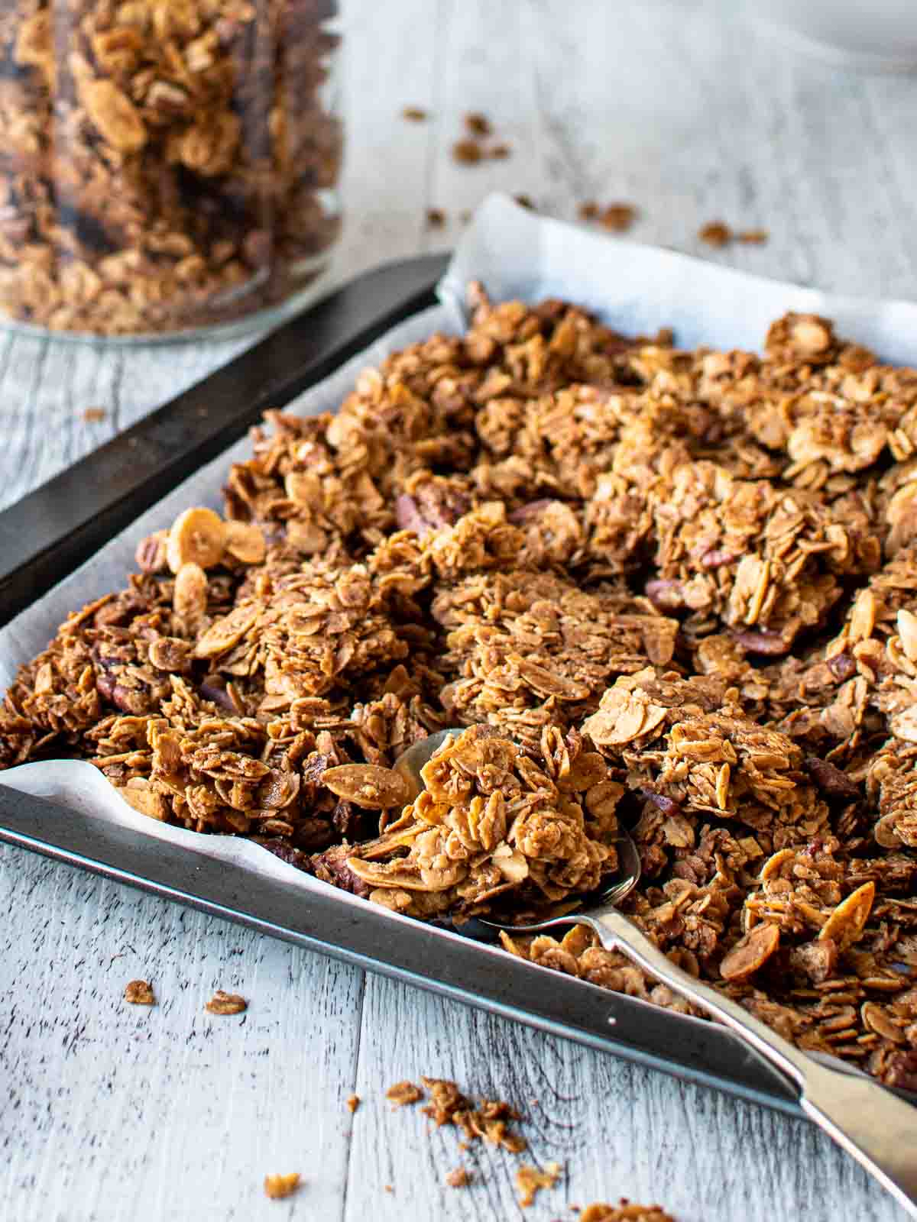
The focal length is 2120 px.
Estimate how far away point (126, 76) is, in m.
0.583
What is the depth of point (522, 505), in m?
0.543
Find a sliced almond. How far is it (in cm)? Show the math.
Location: (367, 786)
Edge pixels: (322, 776), (409, 794)
Apparent size = √((409 − 322)² + (794 − 776)²) = 89 px
True size ≈ 1.9 cm
Distance = focal length × true size / apparent size = 2120 × 1.9 / 89 = 45.3 cm
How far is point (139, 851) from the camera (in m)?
0.434
